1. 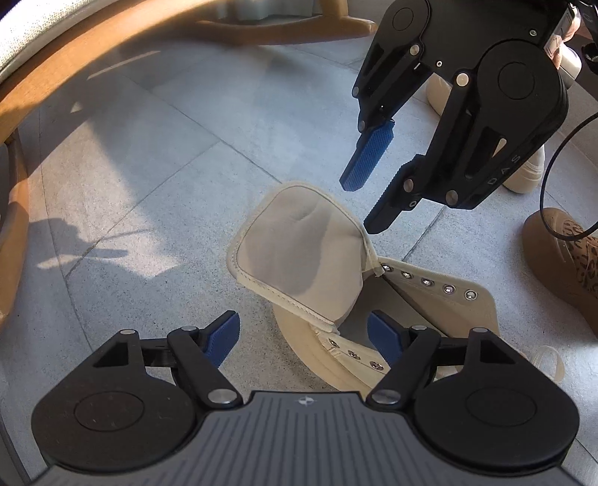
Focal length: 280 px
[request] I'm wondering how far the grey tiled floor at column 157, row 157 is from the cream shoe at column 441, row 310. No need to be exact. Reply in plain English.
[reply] approx 41 centimetres
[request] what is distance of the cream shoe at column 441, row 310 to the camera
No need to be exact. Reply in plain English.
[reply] 18 centimetres, roughly.
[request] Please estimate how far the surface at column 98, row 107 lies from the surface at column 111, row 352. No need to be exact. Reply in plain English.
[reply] Straight line: 70 centimetres.
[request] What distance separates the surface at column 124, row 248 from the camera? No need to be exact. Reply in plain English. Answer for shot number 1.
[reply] It's 29 centimetres away.
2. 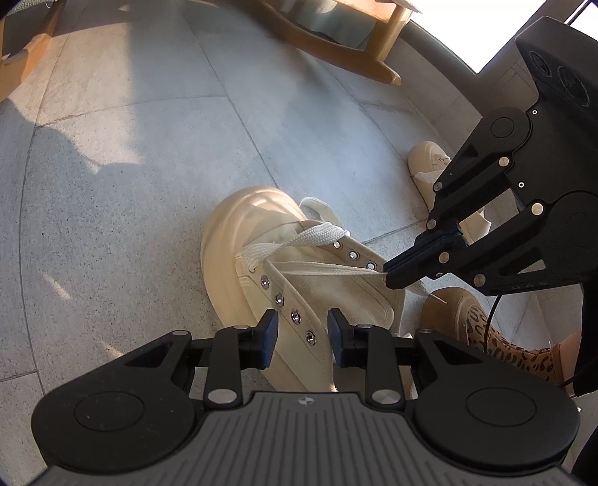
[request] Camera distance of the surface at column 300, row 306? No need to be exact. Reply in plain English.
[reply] The surface at column 300, row 306 sits about 17 centimetres away.
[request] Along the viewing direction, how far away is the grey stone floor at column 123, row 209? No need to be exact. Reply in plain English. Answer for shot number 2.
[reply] It's about 23 centimetres away.
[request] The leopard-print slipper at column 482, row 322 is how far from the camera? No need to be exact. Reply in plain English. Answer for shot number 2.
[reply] Roughly 30 centimetres.
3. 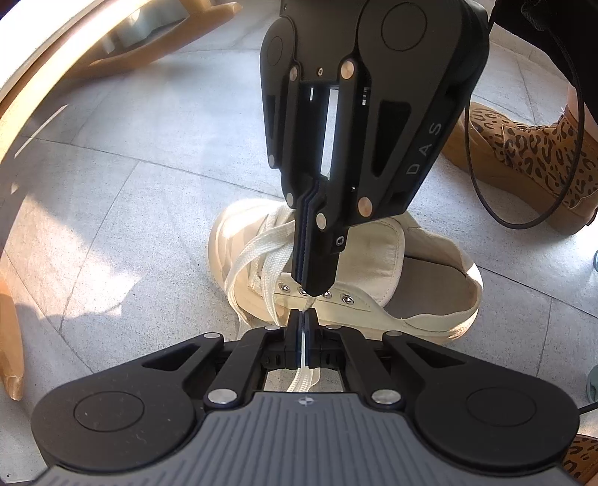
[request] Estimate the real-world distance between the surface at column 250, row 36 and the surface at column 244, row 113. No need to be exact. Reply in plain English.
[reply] Around 28 centimetres, point to point.
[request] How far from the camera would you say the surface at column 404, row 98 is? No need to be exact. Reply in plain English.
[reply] Estimated at 7 centimetres.
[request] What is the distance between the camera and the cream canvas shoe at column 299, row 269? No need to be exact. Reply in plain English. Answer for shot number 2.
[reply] I'd say 20 centimetres.
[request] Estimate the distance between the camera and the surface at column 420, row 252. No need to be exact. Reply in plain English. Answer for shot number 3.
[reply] Somewhere near 21 centimetres.
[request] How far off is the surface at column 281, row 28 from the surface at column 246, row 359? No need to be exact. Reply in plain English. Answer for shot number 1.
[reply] roughly 57 centimetres
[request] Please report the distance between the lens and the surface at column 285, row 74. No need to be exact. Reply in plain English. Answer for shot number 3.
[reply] Depth: 12 centimetres.
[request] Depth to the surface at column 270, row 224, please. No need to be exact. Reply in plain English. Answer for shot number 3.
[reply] Around 21 centimetres.
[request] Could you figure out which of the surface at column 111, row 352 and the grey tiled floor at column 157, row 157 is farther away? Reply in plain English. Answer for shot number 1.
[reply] The grey tiled floor at column 157, row 157 is more distant.
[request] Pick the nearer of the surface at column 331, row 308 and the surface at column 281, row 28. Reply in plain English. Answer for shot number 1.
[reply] The surface at column 331, row 308 is closer to the camera.
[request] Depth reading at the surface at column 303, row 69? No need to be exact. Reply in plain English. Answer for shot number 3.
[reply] About 11 centimetres.
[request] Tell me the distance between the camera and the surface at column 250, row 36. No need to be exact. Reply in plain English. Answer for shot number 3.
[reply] That's 46 centimetres.
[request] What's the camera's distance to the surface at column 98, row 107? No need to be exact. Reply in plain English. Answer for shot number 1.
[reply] Somewhere near 47 centimetres.
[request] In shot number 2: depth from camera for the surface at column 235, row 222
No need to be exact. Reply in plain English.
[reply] It's 22 centimetres away.
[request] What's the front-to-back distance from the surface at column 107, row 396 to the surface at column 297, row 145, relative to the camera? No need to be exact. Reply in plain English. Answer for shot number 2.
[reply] by 34 centimetres
